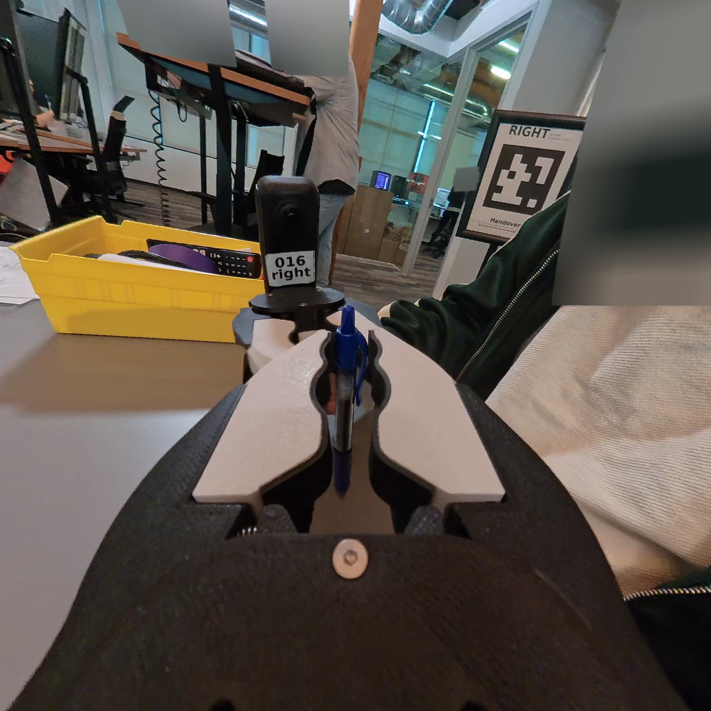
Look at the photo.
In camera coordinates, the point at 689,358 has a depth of 0.21 metres.
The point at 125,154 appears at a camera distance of 3.65 metres.
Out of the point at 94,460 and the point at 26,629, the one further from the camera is the point at 94,460.
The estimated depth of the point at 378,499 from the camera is 0.27 metres.
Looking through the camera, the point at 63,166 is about 2.89 metres away.
